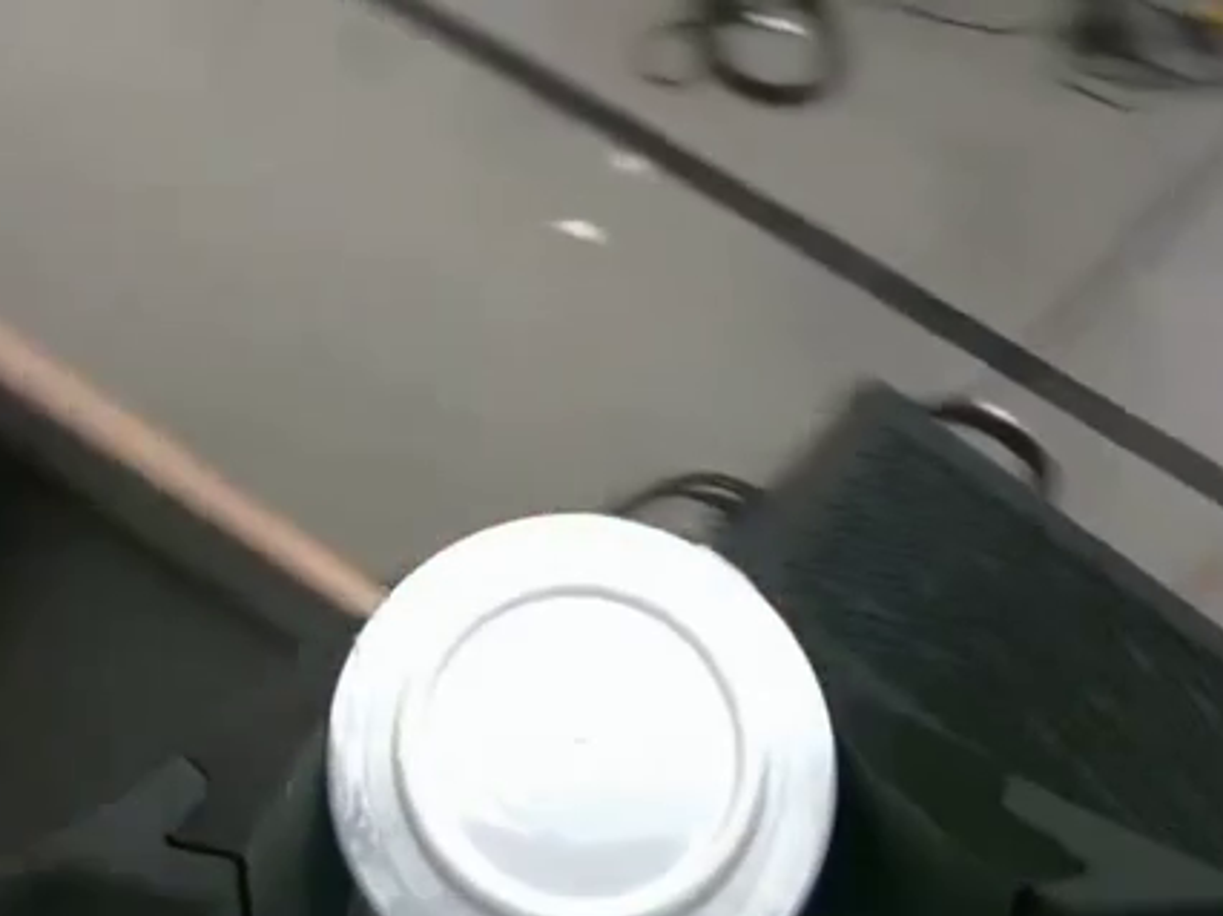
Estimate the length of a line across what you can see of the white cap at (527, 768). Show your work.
True size ≈ 4.3 cm
Edges: (331, 768), (833, 768)
Size in the image = 833 − 331 = 502 px
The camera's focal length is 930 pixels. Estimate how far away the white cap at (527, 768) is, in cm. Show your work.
Distance from the camera = focal length × true size / size in the image = 930 × 4.3 / 502 = 8.0 cm
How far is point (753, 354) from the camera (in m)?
1.438
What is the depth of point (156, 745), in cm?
31.2
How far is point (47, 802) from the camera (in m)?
0.301
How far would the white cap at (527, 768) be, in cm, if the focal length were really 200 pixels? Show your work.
Distance from the camera = focal length × true size / size in the image = 200 × 4.3 / 502 = 1.7 cm
